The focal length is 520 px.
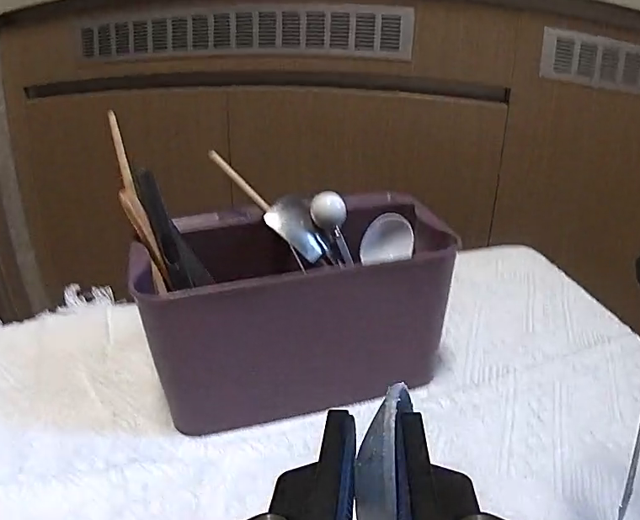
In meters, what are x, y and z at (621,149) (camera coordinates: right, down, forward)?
(0.474, -0.185, 0.714)

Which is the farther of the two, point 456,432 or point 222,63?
point 222,63

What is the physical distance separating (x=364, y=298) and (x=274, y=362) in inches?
2.46

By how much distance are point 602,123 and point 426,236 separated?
1.839ft

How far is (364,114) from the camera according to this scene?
782 mm

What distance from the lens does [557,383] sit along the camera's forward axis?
33.7 centimetres

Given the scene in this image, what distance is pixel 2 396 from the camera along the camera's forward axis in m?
0.323

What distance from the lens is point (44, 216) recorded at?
100.3cm

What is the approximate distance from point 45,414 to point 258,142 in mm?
610

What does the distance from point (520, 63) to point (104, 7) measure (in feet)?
2.257

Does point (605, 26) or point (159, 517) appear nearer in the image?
point (159, 517)

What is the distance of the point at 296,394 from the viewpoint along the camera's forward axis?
0.307 metres

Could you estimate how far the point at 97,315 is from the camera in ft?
1.353

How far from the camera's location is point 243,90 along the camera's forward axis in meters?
0.800

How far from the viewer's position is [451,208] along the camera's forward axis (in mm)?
825

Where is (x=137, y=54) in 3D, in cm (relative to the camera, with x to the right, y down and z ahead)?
(-31.7, -35.2, 80.2)

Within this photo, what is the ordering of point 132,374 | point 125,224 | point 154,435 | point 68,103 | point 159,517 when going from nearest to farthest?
1. point 159,517
2. point 154,435
3. point 132,374
4. point 68,103
5. point 125,224

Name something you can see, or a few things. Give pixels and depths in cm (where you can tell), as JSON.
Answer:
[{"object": "purple utensil bin", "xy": [296, 327], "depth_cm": 28.2}, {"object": "white cloth", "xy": [44, 479], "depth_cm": 26.4}, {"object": "grey-blue spoon", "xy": [376, 479]}]
